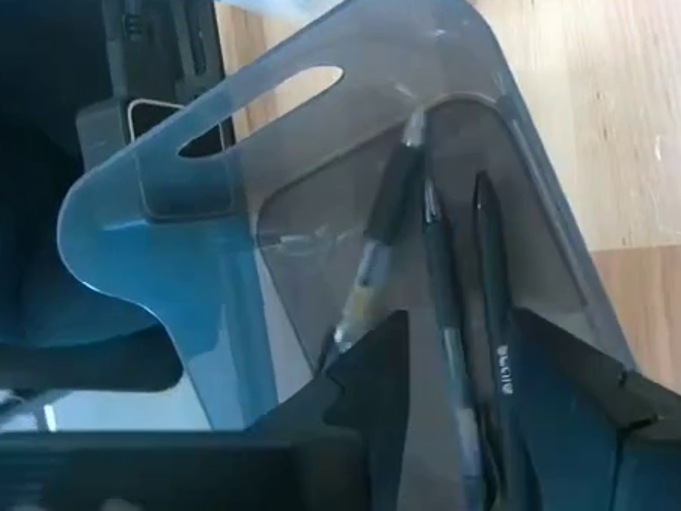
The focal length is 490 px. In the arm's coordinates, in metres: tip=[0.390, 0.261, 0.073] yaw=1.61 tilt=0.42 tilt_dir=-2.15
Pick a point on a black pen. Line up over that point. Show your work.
Black pen: at (487, 207)
Going straight down, the gripper lands at: (515, 267)
Gap right in the image ≈ -0.010 m
Gap up in the image ≈ 0.022 m
Image right, in the arm's axes = (cos(yaw), sin(yaw)) = (cos(1.61), sin(1.61)) = (-0.039, 0.999)
Image up, in the arm's axes = (-sin(yaw), cos(yaw)) = (-0.999, -0.039)
Move = gap right × image right + gap up × image up = -0.010 × (-0.039, 0.999) + 0.022 × (-0.999, -0.039) = (-0.022, -0.011) m
New position = tip + move = (0.390, 0.261) + (-0.022, -0.011) = (0.368, 0.250) m
Length of the move = √((-0.022)² + (-0.011)²) = 0.025 m
Lined up before moving (within 0.02 m)? 0.025 ≥ 0.02, so no
